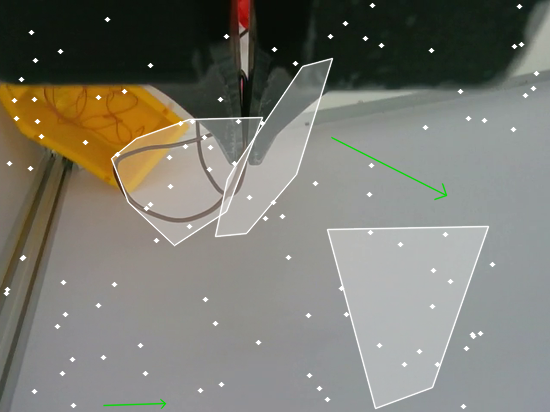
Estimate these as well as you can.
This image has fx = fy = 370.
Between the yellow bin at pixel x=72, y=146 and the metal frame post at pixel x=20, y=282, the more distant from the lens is the yellow bin.
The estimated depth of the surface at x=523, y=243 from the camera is 36 cm.
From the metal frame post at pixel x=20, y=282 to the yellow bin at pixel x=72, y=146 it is 17 cm.
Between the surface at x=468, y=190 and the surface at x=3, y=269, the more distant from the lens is the surface at x=468, y=190.
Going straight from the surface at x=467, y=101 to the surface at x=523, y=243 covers 35 cm.
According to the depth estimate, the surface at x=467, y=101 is 63 cm from the camera.
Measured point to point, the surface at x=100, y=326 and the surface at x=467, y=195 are 39 cm apart.
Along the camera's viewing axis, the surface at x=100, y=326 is 29 cm out.
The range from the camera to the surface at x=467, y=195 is 42 cm.
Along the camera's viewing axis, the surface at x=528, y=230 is 38 cm out.
